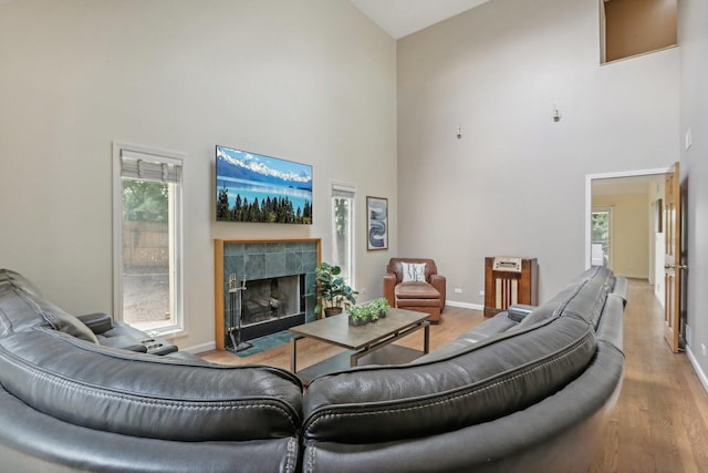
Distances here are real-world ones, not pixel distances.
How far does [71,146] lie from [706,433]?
485 cm

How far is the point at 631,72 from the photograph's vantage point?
14.4 feet

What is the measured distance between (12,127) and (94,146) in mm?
478

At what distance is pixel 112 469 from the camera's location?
596mm

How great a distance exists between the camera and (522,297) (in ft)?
15.8

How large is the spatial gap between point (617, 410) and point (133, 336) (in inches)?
136

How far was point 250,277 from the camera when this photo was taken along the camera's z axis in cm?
390

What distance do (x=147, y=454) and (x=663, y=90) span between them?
235 inches

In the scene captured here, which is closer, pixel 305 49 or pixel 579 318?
pixel 579 318

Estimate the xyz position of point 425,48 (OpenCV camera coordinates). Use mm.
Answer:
(1289, -3398, 6094)

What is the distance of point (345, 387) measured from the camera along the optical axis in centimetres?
71

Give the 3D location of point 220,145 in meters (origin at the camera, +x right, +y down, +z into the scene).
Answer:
(-1.45, -0.98, 3.66)

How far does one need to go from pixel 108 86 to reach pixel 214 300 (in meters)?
2.18

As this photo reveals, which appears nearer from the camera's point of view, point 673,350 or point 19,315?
point 19,315

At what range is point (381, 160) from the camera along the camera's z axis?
20.1 feet

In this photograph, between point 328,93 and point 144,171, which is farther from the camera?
point 328,93

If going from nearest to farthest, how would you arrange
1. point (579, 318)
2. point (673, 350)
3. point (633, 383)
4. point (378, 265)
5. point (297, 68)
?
point (579, 318) < point (633, 383) < point (673, 350) < point (297, 68) < point (378, 265)

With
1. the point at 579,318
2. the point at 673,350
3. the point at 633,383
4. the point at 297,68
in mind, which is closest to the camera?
the point at 579,318

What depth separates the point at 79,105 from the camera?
270 centimetres

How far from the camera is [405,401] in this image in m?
0.68

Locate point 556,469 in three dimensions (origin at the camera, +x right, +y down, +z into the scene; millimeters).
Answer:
(437, 500, 726)

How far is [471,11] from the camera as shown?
5.57m

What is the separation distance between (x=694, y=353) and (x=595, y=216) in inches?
304
